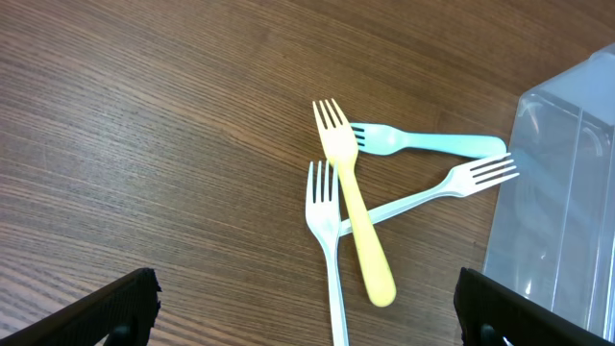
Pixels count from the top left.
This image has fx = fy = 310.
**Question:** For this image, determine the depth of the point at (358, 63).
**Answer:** Approximately 26.8 cm.

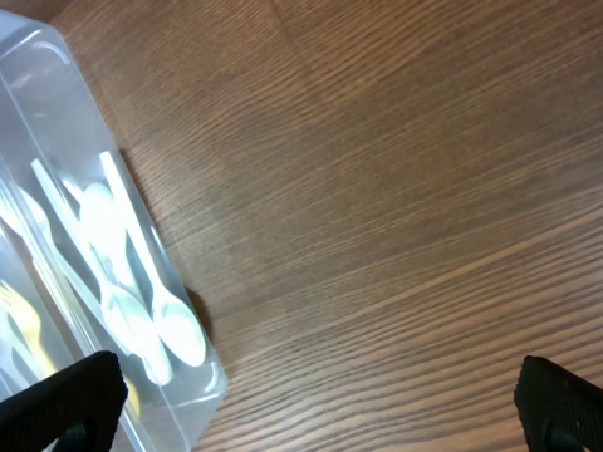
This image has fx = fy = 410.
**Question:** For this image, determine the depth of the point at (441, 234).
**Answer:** Approximately 23.9 cm.

